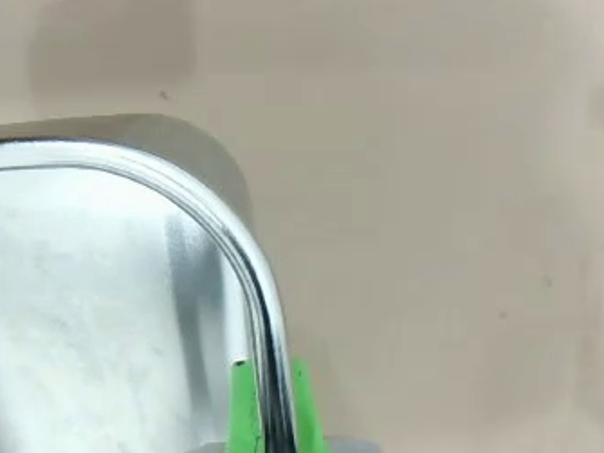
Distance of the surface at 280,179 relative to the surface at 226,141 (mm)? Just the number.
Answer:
29
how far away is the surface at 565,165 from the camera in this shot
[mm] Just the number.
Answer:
275
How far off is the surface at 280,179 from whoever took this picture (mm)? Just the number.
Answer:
291
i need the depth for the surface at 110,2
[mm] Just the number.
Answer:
268
